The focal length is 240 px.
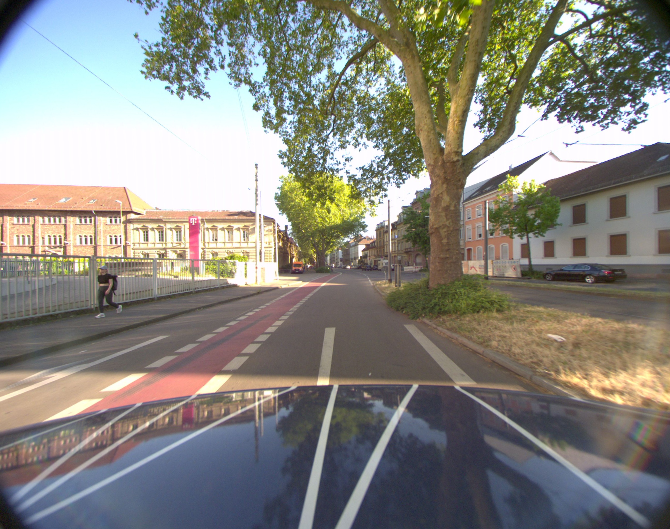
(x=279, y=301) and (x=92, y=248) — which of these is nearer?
(x=279, y=301)

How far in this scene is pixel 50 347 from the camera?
5290 millimetres

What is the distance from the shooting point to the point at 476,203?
120 feet

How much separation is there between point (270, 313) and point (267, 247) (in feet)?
121

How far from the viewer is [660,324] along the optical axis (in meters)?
6.20

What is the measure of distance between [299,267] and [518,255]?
111ft

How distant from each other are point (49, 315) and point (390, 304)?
10.6 metres

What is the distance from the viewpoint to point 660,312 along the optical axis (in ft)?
24.9

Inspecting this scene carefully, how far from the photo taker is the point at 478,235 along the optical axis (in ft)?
120

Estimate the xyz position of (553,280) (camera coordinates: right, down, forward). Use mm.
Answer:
(18681, 1148, 20240)

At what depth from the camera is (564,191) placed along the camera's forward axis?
973 inches

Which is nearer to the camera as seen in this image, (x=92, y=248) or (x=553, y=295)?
(x=553, y=295)

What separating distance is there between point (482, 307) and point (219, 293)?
1364cm

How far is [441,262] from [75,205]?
59.1 m

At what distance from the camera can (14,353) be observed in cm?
488

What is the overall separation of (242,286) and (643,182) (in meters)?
32.7

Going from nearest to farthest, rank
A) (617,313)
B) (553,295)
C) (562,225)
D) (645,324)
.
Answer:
(645,324) → (617,313) → (553,295) → (562,225)

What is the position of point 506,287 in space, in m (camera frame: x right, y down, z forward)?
(11.14, 1.33, 15.42)

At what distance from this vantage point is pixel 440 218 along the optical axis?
708 centimetres

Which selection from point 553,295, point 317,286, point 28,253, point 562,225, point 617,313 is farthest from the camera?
point 28,253

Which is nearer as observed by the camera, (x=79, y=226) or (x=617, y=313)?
(x=617, y=313)

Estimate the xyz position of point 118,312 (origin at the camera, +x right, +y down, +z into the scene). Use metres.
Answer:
(-7.44, 1.55, 8.05)

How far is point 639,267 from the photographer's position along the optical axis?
18.9 m
